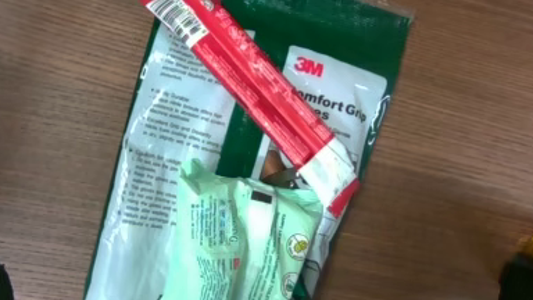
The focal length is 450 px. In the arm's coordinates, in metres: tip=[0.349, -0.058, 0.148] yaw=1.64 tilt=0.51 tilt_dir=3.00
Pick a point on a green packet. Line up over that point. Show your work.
Green packet: pixel (238, 192)
Where the gripper would land: (234, 203)
Offset right in the image ≈ 0.001 m
Offset up in the image ≈ 0.004 m
Image right, in the arm's axes = (cos(yaw), sin(yaw)) = (cos(1.64), sin(1.64)) = (-0.069, 0.998)
Image up, in the arm's axes = (-sin(yaw), cos(yaw)) = (-0.998, -0.069)
Move = offset right · image right + offset up · image up = 0.001 · (-0.069, 0.998) + 0.004 · (-0.998, -0.069) = (-0.004, 0.001) m
Goal = tip + move = (0.349, -0.058) + (-0.004, 0.001) = (0.345, -0.057) m
Distance to move = √((-0.004)² + 0.001²) = 0.004 m
Lined up already (within 0.02 m)? 0.004 < 0.02, so yes
